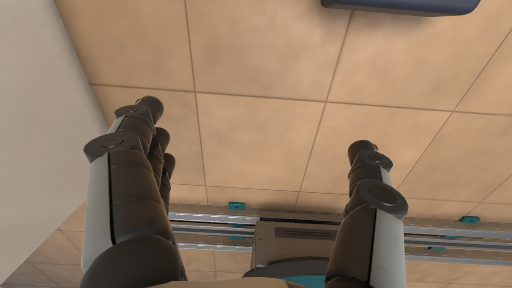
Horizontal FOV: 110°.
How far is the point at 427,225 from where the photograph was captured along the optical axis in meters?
0.659

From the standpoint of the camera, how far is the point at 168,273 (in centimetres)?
3.9

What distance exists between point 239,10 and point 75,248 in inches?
47.84

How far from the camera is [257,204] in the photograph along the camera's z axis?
0.658 m

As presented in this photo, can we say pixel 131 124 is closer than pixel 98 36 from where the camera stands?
Yes

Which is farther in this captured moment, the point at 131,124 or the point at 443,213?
the point at 443,213

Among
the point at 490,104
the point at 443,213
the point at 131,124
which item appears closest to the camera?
the point at 131,124

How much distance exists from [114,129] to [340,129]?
1.638 feet

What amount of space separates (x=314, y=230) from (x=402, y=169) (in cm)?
33.0

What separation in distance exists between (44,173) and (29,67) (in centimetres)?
19.3

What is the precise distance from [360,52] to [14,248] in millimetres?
741

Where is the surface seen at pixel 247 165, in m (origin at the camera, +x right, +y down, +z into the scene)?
(-0.026, 0.066, 0.558)

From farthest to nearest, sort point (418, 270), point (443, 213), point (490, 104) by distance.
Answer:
point (418, 270)
point (443, 213)
point (490, 104)

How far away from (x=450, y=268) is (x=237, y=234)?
109.1cm

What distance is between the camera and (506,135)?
19.20 inches

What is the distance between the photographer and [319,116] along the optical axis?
0.465 m

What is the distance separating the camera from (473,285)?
3.305ft

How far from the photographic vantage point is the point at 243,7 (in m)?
0.345

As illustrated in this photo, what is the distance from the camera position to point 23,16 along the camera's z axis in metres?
0.302

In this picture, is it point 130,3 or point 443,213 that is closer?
point 130,3

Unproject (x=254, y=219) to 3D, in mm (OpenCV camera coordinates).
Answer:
(-5, 268, 642)

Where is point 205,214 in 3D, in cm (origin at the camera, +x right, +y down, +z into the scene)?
(-17.6, 24.6, 63.1)

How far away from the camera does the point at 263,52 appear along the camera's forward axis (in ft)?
1.269
